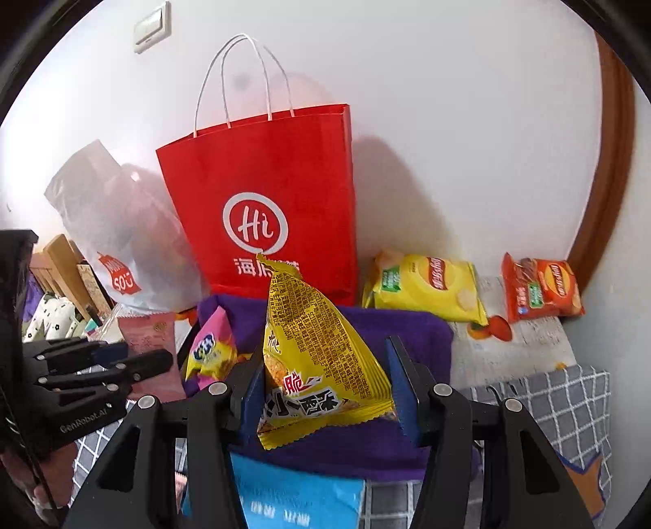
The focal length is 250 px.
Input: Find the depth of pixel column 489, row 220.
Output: 350 millimeters.
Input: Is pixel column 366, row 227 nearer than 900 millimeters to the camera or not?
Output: Yes.
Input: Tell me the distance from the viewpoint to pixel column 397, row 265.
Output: 366 millimeters.
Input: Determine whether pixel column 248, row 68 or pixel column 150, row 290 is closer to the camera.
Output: Pixel column 248, row 68.
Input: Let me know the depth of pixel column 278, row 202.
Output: 251 millimeters.
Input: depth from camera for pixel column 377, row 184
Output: 347 millimeters.
